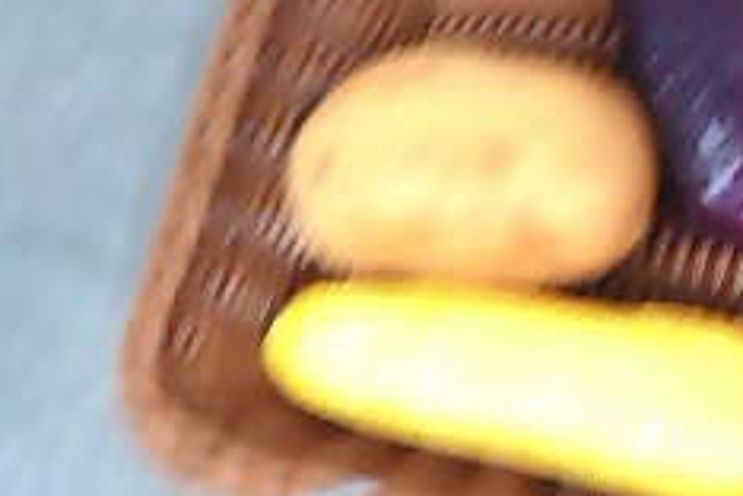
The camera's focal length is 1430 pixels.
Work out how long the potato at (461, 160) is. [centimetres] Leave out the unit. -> 8.9
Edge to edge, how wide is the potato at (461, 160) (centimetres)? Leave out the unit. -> 5.5
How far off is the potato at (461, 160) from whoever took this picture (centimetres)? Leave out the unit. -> 33.2
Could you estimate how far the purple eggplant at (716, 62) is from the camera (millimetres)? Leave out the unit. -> 334
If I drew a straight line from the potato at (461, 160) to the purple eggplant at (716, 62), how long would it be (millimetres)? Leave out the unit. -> 64
